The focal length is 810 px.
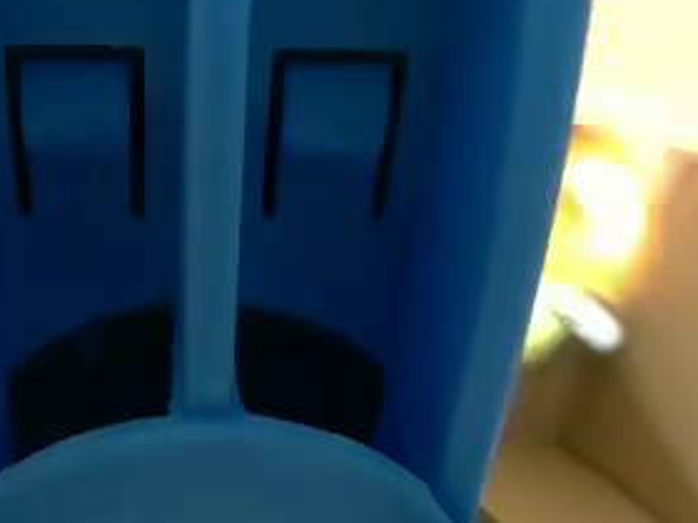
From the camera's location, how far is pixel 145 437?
0.206 ft

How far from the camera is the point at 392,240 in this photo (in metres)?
0.07

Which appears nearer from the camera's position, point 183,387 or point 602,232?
point 183,387

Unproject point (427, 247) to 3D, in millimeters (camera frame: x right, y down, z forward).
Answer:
(6, -1, 73)

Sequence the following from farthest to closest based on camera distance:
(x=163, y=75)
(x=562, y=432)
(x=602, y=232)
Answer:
(x=562, y=432) > (x=602, y=232) > (x=163, y=75)

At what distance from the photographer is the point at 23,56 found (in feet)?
0.20

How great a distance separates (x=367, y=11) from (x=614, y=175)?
0.950ft

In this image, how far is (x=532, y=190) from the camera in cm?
6.6

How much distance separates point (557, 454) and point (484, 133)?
31.3 cm

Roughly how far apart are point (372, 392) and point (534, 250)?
0.02m

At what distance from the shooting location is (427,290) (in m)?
0.07

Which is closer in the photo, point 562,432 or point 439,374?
point 439,374

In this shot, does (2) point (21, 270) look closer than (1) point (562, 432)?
Yes

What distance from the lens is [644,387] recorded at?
0.34 metres

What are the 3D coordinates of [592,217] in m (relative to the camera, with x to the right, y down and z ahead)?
(0.091, -0.017, 0.337)

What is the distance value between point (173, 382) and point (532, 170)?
0.113 ft

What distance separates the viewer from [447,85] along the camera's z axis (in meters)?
0.07

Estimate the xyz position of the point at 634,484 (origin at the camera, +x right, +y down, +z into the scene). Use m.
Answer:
(0.106, 0.085, 0.335)

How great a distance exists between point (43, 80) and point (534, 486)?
295mm

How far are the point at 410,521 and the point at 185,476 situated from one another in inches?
0.77

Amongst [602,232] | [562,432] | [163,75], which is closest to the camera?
[163,75]

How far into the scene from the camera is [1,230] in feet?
0.21

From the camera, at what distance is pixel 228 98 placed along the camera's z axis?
0.06m
